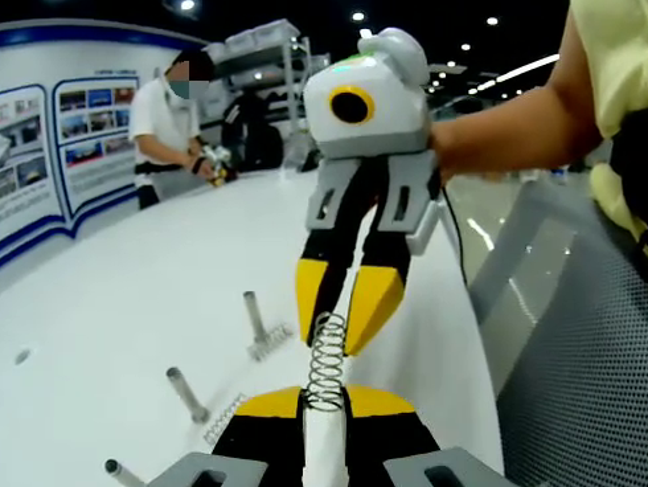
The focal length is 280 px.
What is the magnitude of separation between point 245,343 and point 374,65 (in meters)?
0.276

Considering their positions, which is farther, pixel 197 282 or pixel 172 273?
pixel 172 273

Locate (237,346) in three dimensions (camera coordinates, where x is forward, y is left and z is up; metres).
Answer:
(0.273, 0.092, -0.108)

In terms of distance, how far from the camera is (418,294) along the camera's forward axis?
0.333 metres

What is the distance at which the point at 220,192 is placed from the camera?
1.163m

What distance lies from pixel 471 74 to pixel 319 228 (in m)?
6.302

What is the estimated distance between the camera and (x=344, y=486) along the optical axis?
13.1 cm

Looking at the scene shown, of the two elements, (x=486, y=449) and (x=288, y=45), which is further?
(x=288, y=45)

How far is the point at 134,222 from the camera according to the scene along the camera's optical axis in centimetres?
87.4

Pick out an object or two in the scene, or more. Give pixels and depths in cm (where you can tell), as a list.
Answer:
- spring (327,361)
- person (171,115): 114.4 cm

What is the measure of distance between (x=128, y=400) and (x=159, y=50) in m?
3.206

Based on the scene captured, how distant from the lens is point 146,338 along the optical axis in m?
0.283

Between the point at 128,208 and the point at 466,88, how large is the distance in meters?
6.222

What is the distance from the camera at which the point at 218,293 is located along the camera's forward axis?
0.378 m

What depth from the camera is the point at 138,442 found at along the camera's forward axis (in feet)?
0.494

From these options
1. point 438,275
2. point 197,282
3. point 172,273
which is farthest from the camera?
point 172,273

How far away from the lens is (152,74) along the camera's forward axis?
2.030 m

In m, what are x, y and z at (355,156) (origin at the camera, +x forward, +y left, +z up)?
(0.189, -0.022, 0.061)
